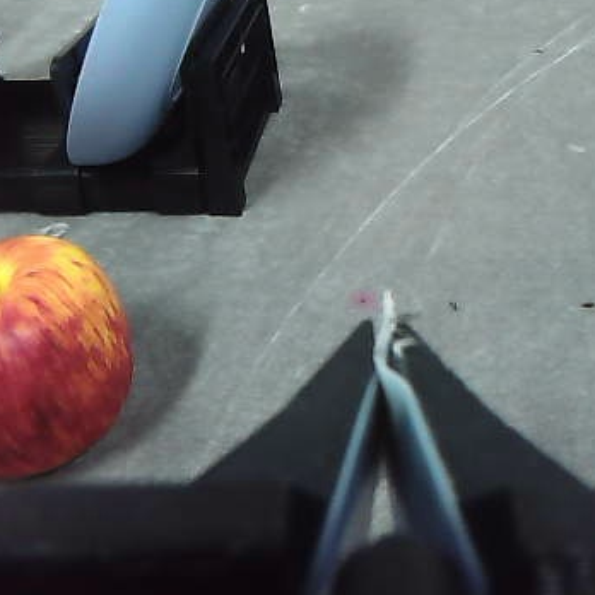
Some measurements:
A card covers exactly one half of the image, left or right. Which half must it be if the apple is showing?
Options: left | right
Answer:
right
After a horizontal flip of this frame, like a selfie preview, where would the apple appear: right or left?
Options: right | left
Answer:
right
